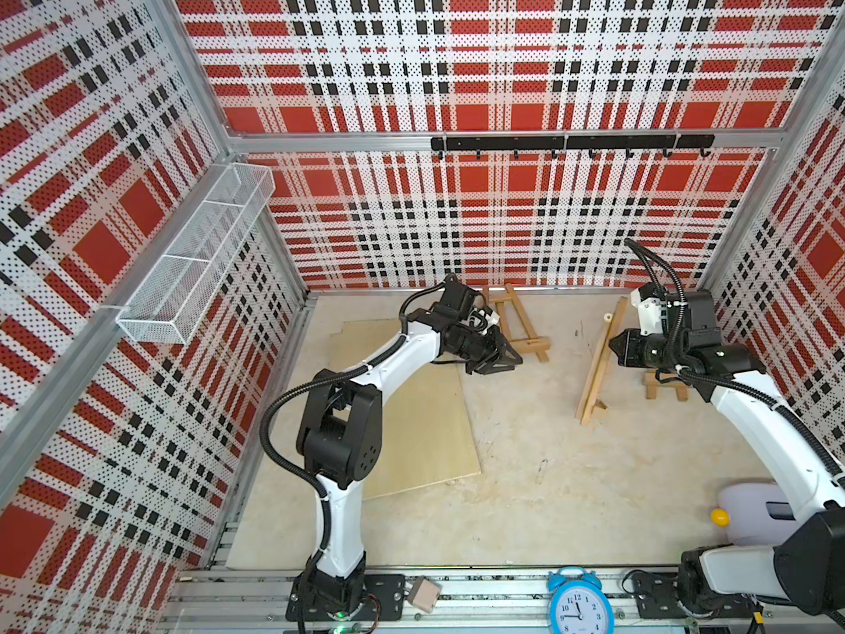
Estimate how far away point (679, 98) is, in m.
0.864
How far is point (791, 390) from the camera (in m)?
0.932
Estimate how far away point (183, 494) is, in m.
0.793
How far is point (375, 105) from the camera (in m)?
0.871
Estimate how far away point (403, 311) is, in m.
0.780
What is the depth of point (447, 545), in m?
0.818
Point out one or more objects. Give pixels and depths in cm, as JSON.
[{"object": "white wire mesh basket", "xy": [164, 305], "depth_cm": 69.5}, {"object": "small brown square block", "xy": [423, 594], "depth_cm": 73.7}, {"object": "blue alarm clock", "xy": [583, 621], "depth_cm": 70.3}, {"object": "black hook rail", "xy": [477, 142], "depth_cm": 89.8}]
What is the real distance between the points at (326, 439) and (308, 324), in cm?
72.0
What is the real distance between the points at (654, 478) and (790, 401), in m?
0.351
